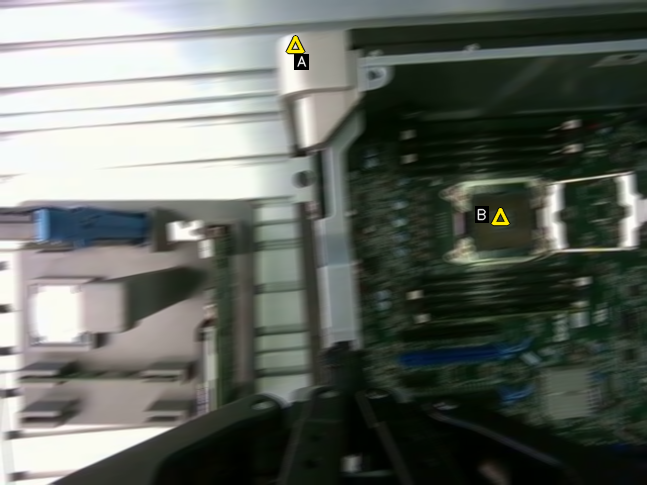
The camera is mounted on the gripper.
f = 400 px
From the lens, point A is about 0.200 meters away.
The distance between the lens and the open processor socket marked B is 0.351 meters.
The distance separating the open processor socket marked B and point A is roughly 0.241 meters.
